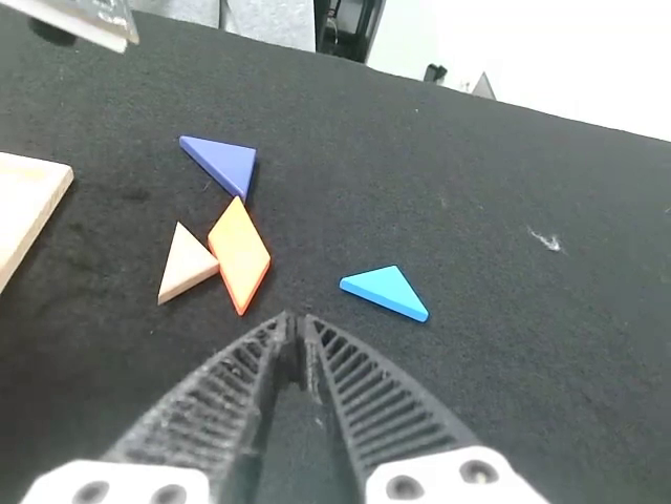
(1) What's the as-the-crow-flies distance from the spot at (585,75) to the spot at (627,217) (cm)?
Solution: 58cm
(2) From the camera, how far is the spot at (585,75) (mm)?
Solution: 836mm
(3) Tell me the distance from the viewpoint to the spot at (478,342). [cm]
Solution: 25cm
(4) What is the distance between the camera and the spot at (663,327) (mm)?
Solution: 300mm
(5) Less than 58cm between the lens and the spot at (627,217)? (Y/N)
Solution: Y
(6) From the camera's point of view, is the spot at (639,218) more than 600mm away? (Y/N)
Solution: N
